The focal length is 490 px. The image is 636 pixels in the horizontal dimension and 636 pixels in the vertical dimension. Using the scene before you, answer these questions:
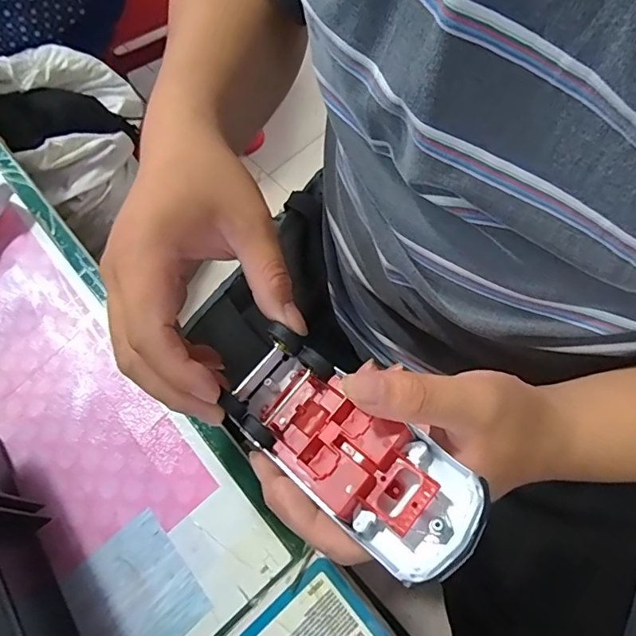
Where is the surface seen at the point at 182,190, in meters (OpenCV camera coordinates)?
(-0.064, -0.060, 0.230)

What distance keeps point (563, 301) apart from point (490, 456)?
10.5cm

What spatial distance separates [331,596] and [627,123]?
0.267 metres

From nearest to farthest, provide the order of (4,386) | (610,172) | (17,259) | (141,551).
1. (610,172)
2. (141,551)
3. (4,386)
4. (17,259)

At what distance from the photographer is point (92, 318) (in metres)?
0.353

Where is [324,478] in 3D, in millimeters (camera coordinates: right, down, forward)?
(3, 70, 212)

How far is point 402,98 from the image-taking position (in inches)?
8.94

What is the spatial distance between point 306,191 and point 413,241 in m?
0.242

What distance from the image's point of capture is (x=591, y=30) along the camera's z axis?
17.8 cm

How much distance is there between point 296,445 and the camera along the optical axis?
0.230 meters

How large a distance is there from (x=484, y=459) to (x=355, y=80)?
0.197m

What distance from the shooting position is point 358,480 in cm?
20.7

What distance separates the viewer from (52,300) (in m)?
0.366

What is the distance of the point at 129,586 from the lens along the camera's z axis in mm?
278

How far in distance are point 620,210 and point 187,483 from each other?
27.6cm

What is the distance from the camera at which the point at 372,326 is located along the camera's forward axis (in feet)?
1.254

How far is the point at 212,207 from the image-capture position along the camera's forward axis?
0.233 m

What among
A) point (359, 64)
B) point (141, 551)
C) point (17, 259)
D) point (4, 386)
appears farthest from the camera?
point (17, 259)

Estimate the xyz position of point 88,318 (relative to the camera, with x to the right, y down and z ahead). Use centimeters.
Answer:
(-16.7, 0.0, 35.4)

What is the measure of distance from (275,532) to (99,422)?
0.448 feet

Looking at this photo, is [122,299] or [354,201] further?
[354,201]

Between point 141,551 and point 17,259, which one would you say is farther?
point 17,259

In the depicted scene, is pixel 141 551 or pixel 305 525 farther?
pixel 141 551
